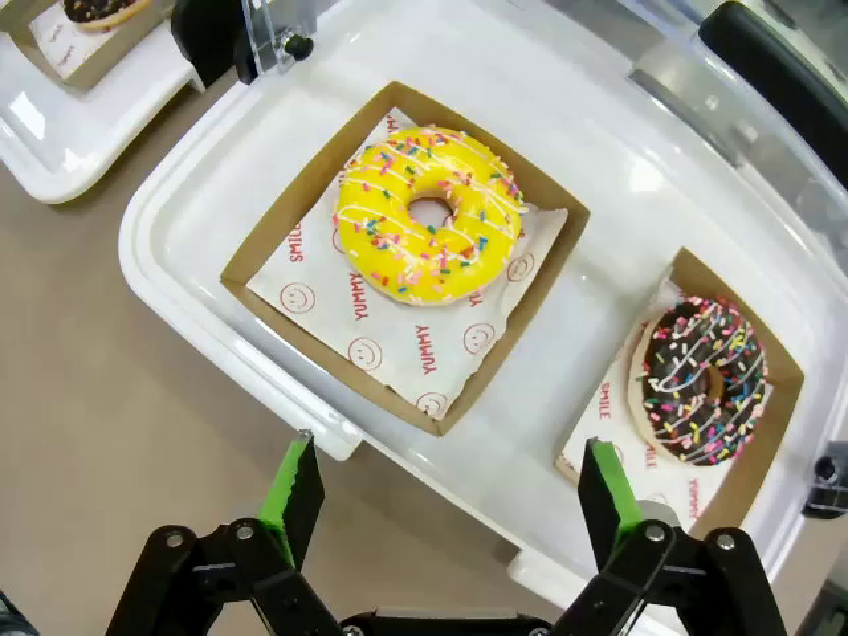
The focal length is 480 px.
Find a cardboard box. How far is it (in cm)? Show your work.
Position in the image: (539, 188)
Edges: (325, 368), (493, 136)
Span in pixels = sqrt((493 - 325)**2 + (368 - 136)**2) = 286 px
Real span ~ 14.8 cm
Distance = focal length * real span / span in pixels = 480 * 14.8 / 286 = 24.8 cm
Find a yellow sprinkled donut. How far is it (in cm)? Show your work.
Position in the image: (416, 264)
Edges: (348, 255), (511, 174)
Span in pixels = sqrt((511 - 348)**2 + (255 - 174)**2) = 182 px
Real span ~ 9.1 cm
Distance = focal length * real span / span in pixels = 480 * 9.1 / 182 = 24.0 cm
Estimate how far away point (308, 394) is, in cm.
22.0
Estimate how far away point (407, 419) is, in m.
0.223
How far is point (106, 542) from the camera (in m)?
0.219
